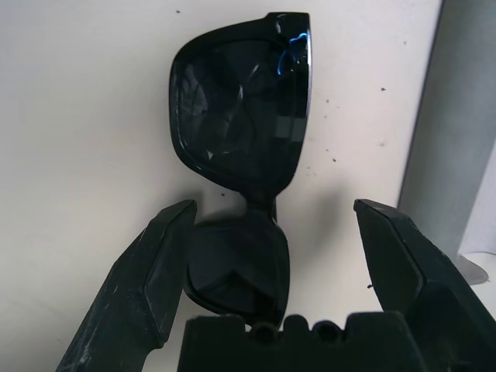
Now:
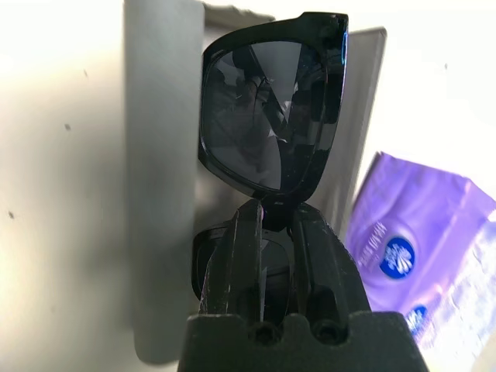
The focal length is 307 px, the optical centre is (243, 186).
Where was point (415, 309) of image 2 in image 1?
out of view
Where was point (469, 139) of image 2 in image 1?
out of view
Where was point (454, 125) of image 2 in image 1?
out of view
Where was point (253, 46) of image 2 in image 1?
moved
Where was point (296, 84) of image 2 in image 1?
moved
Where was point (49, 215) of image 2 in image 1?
[359, 161]
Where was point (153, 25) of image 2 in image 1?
out of view
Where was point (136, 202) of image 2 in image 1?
[435, 153]
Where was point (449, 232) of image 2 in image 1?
out of view
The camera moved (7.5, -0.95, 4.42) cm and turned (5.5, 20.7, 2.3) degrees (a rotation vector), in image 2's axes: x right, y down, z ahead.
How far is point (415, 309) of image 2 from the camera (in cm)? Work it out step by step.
In image 1: out of view, so can't triangulate
Depth ≈ 18.5 cm
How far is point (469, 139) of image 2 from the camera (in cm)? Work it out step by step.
In image 1: out of view, so can't triangulate
Depth ≈ 29.3 cm
